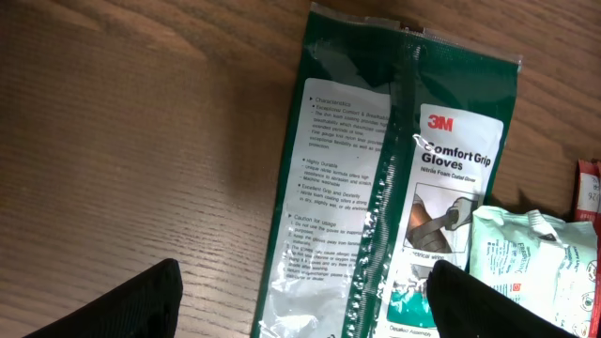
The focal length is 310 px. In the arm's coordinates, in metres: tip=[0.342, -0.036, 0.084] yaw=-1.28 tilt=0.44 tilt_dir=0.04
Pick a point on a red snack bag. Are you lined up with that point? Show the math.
Red snack bag: at (587, 210)
Spot straight below the gripper: (283, 222)
Gap right in the picture ≈ 0.203 m
Gap up in the picture ≈ 0.006 m
Picture right, in the arm's axes = (cos(yaw), sin(yaw)) = (cos(-1.28), sin(-1.28)) = (0.287, -0.958)
Picture up, in the arm's axes = (-sin(yaw), cos(yaw)) = (0.958, 0.287)
Move = gap right · picture right + gap up · picture up = 0.203 · (0.287, -0.958) + 0.006 · (0.958, 0.287) = (0.064, -0.193) m
Goal = tip + move = (0.342, -0.036) + (0.064, -0.193) = (0.406, -0.229) m
Distance to move = √(0.064² + (-0.193)²) = 0.203 m
Lined up (within 0.02 m)? 0.203 ≥ 0.02, so no
